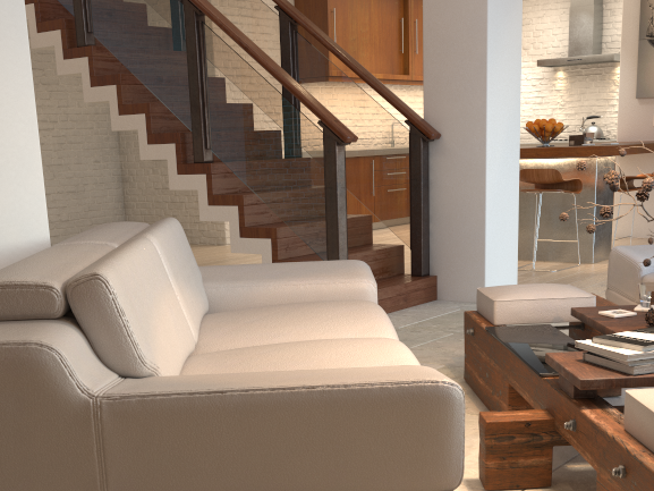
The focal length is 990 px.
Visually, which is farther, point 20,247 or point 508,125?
point 508,125

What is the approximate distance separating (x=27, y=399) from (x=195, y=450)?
36 centimetres

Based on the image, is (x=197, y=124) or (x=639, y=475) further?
(x=197, y=124)

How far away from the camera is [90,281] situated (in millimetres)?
2269

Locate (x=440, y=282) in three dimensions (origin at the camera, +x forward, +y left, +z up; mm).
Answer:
(6474, -734, -247)

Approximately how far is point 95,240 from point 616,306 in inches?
74.9

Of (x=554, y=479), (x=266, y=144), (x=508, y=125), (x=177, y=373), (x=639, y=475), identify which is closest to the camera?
(x=639, y=475)

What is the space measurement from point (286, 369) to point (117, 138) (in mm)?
9221

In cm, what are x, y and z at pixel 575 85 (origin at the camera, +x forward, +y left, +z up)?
(1310, -314, 197)

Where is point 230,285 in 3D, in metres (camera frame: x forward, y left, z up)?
(3.98, 0.39, -0.16)

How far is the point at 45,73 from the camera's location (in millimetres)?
10697

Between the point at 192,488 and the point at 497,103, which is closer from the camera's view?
the point at 192,488

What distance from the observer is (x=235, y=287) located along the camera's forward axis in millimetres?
3973

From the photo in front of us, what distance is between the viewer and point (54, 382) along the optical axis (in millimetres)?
2021

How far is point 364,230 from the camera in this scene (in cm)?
668

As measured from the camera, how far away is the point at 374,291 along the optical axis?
4011 mm

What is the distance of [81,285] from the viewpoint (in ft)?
7.44

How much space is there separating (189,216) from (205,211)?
4709 millimetres

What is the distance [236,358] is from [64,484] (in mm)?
876

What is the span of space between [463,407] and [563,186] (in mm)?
6123

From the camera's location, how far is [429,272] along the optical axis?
6.50 metres

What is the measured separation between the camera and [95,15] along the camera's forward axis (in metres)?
6.76

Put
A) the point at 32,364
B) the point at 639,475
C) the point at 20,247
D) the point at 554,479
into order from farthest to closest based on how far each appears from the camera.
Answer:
the point at 20,247, the point at 554,479, the point at 639,475, the point at 32,364
